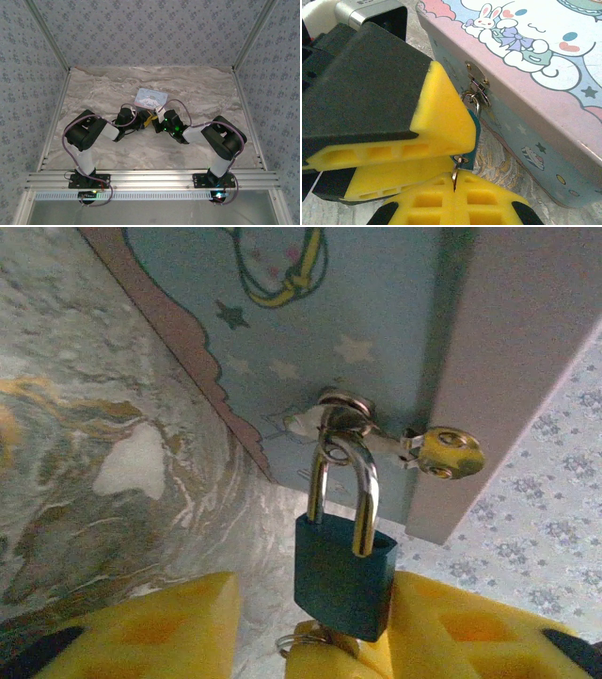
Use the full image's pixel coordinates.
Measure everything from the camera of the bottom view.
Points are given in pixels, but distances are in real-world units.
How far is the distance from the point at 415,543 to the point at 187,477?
24.99 inches

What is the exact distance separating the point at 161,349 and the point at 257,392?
0.077ft

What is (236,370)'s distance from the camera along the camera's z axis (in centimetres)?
8.3

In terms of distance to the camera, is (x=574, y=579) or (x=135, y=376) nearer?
(x=135, y=376)

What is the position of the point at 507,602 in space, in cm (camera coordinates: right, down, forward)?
(34.0, 25.0, 61.5)

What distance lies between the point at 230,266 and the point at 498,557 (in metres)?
0.701

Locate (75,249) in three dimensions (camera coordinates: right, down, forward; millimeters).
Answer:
(-38, -34, 60)

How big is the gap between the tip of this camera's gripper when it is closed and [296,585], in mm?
6

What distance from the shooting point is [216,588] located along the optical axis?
0.079 m

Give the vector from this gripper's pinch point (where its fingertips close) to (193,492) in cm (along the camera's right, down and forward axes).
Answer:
(-3.5, -2.3, 1.6)

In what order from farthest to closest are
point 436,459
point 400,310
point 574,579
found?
point 574,579, point 436,459, point 400,310

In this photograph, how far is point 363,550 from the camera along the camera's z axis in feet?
0.266

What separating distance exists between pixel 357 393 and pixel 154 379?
1.81 inches

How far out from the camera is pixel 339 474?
0.390 ft

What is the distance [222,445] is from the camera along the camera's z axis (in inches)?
4.60

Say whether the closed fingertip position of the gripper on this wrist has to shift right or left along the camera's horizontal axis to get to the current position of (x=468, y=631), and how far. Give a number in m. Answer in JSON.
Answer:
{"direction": "right", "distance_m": 0.030}

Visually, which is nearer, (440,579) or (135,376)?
(135,376)

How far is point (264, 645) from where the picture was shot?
0.214m

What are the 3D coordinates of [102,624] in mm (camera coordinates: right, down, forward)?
(-36, 30, 65)

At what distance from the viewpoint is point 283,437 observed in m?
0.107

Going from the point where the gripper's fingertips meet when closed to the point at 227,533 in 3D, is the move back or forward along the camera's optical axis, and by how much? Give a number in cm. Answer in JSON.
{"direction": "forward", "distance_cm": 4.3}

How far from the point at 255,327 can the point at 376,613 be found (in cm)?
6.9

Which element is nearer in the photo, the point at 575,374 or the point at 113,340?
the point at 113,340

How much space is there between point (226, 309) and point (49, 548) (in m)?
0.056

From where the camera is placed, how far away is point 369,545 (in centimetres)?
8.1

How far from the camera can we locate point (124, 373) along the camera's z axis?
75 mm

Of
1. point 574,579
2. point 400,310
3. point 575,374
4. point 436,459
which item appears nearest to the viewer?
point 400,310
